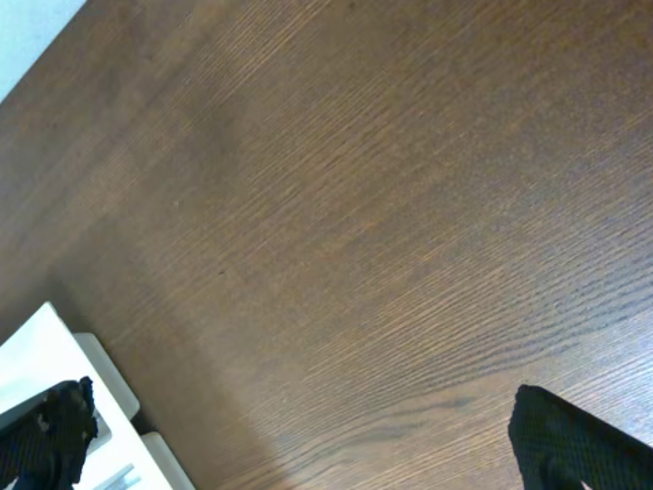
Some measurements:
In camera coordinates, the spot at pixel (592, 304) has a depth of 27.6 centimetres.
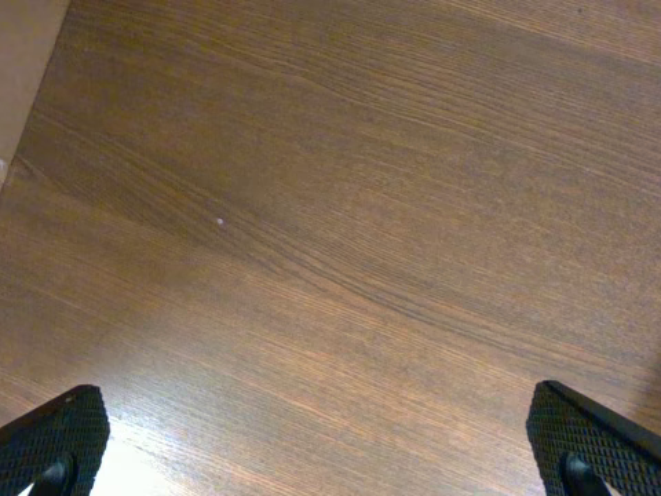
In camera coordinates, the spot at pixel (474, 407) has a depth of 37.5 centimetres.
